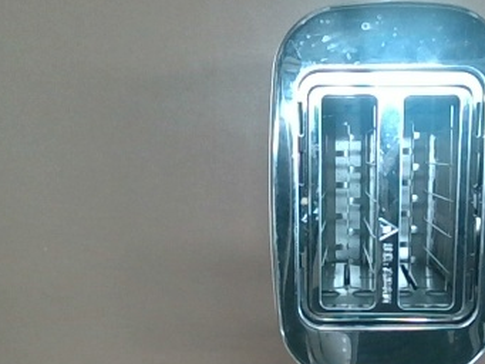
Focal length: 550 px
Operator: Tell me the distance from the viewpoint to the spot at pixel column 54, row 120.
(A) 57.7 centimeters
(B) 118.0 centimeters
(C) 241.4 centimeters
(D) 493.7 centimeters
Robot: (A) 57.7 centimeters
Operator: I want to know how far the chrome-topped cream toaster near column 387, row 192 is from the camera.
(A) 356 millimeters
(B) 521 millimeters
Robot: (A) 356 millimeters
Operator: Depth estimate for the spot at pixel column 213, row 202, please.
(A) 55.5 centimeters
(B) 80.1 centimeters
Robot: (A) 55.5 centimeters
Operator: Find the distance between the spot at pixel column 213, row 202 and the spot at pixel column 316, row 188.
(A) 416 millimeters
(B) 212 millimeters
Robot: (B) 212 millimeters
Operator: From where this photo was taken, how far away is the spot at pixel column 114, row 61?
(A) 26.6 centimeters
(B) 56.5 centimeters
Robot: (B) 56.5 centimeters
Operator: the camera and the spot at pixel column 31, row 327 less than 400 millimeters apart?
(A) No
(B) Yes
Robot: (A) No
